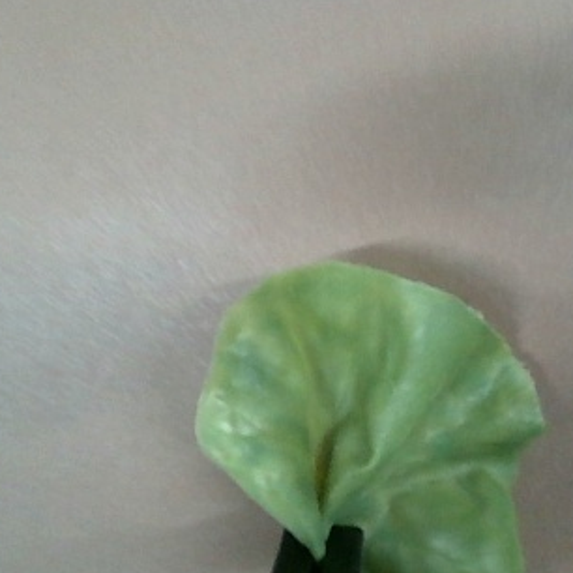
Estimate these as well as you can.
<question>How wide does the leaf seen at (364,403) measure? Measure in cm. Digits only.</question>
<answer>8.0</answer>
